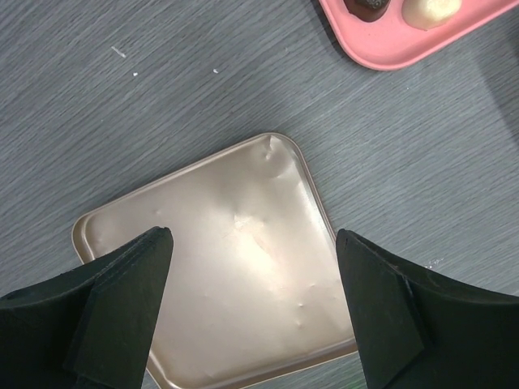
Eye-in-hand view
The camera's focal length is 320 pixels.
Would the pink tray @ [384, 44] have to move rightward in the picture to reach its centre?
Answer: no
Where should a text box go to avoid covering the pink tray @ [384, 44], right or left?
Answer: left
